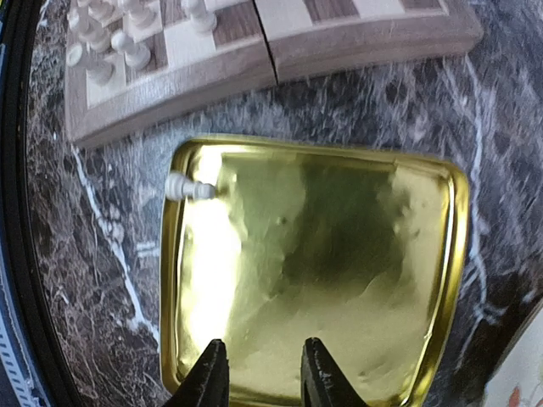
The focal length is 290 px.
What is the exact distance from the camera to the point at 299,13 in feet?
0.466

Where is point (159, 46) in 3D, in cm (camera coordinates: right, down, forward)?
(-6.4, -9.7, 15.3)

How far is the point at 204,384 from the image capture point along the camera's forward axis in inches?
2.56

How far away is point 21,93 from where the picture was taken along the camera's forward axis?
0.201 m

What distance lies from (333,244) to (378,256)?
28 millimetres

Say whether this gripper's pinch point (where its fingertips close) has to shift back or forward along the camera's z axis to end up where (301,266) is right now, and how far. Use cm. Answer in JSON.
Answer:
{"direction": "forward", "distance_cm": 6.9}

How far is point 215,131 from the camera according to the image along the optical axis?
0.174m

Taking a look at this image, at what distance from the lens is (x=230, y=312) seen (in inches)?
6.61

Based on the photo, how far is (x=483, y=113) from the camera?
0.151 metres

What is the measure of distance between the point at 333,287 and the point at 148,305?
121 mm

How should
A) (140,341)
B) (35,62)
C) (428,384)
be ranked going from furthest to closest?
(35,62)
(140,341)
(428,384)

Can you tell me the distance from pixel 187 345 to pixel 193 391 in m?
0.124

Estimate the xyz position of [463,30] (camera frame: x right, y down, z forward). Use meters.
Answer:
(0.125, -0.109, 0.129)

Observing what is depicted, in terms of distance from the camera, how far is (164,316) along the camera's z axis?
165 mm

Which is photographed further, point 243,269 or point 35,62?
point 35,62

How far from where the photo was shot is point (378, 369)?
0.512 ft

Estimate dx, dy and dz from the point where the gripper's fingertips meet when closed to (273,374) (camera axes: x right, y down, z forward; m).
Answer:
(0.006, 0.057, 0.071)

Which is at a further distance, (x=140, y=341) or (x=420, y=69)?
(x=140, y=341)

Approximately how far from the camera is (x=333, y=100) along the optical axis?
0.165 meters

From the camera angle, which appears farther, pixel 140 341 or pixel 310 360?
pixel 140 341

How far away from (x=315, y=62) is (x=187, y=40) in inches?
3.00

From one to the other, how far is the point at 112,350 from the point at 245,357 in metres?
0.106

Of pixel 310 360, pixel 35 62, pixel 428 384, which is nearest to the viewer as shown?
pixel 310 360

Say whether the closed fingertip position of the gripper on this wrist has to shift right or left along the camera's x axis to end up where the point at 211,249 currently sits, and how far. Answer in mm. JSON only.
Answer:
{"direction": "left", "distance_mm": 31}

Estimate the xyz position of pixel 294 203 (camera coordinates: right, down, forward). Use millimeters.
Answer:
(17, -1, 164)

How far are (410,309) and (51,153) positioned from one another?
11.27 inches

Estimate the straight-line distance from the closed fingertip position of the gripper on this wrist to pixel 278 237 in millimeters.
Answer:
79
